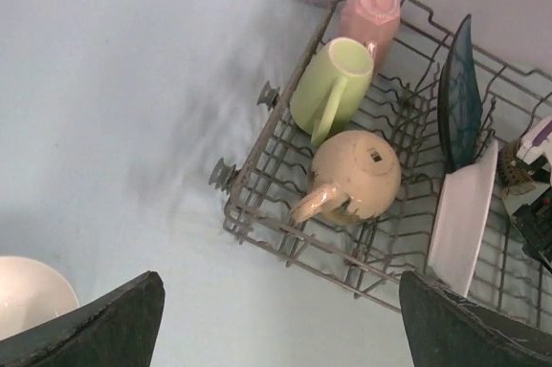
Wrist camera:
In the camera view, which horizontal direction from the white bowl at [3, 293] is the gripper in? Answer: right
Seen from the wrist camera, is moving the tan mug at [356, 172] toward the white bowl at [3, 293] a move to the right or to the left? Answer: left
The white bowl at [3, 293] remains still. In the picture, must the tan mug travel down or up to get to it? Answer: down
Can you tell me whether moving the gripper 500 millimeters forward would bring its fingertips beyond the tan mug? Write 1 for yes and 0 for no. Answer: 1
